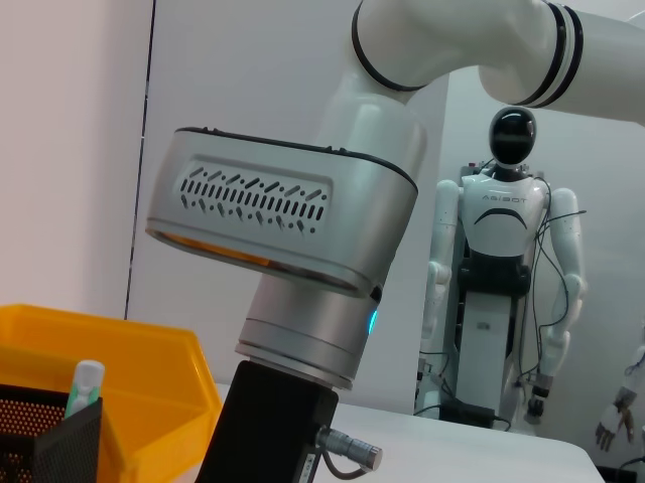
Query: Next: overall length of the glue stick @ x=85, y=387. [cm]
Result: 2.7 cm
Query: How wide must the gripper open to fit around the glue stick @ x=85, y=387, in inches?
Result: 0.6 in
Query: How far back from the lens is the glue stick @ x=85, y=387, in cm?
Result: 33.8 cm
